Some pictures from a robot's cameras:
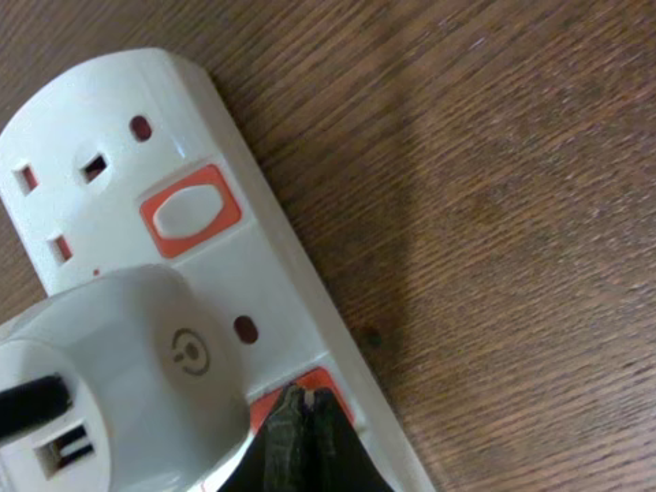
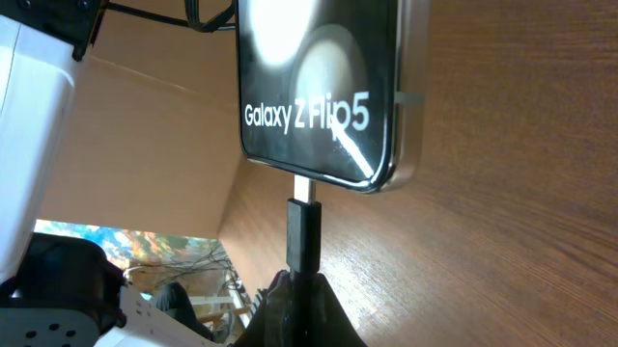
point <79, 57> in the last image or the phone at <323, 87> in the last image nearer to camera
Of point <79, 57> in the last image and the phone at <323, 87> in the last image, nearest the camera position is the phone at <323, 87> in the last image.
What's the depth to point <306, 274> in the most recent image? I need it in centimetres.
Point <306, 274> in the most recent image appears at a camera distance of 8.8 centimeters.
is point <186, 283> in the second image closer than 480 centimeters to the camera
yes
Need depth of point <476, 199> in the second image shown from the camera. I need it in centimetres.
Relative to the camera, point <476, 199> in the second image shown sits at a depth of 33.7 centimeters.
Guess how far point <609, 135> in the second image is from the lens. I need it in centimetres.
The image puts point <609, 135> in the second image at a depth of 25.8 centimeters.
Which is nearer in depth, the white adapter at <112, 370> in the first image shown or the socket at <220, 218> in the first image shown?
Of the white adapter at <112, 370> in the first image shown and the socket at <220, 218> in the first image shown, the shallower in depth is the white adapter.
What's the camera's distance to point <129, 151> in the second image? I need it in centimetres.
The distance between the lens and point <129, 151> in the second image is 75.6 centimeters.
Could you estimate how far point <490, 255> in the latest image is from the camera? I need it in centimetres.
Measured from the camera, point <490, 255> in the latest image is 31.3 centimeters away.
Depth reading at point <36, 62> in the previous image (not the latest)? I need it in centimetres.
The distance between the lens and point <36, 62> in the previous image (not the latest) is 15.1 centimeters.
